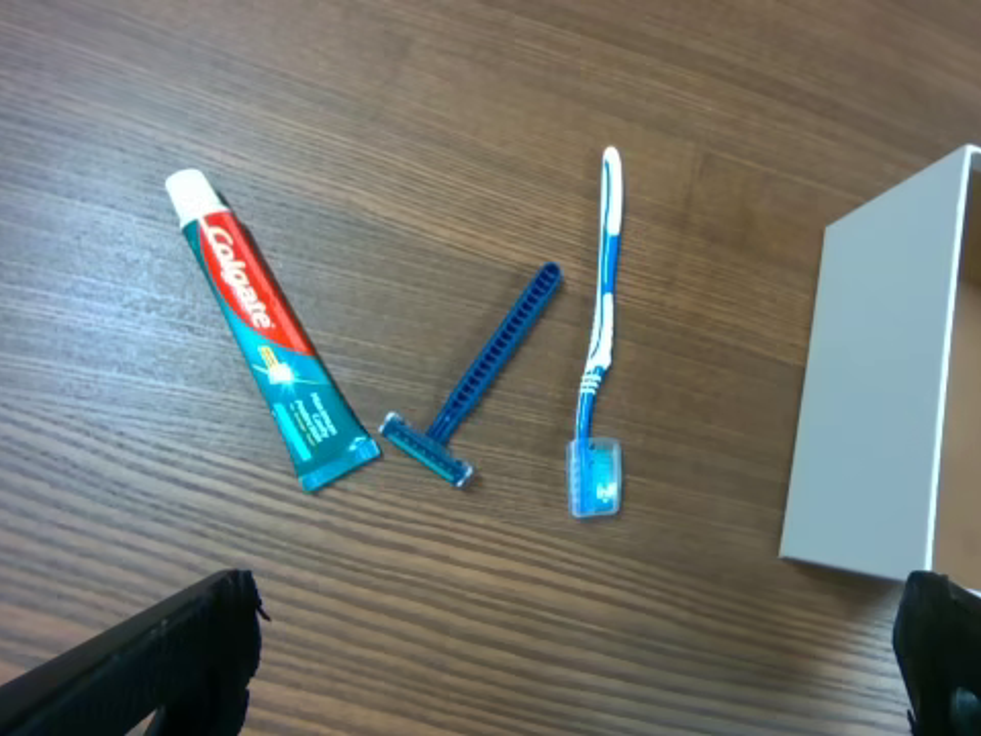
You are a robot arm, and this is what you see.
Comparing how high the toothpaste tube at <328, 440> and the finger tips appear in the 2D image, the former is higher.
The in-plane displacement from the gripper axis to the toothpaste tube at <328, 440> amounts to 10.8 cm left and 8.0 cm down.
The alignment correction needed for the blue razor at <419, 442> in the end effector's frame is 7.1 cm left and 8.6 cm down.
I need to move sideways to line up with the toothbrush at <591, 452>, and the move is 0.5 cm right.
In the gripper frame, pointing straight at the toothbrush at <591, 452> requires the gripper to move down.
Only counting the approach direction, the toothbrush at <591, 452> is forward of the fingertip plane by 19.4 cm.
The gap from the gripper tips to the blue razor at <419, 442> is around 21.0 cm.
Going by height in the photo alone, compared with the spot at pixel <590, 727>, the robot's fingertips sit higher.
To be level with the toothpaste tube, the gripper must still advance 17.1 cm.
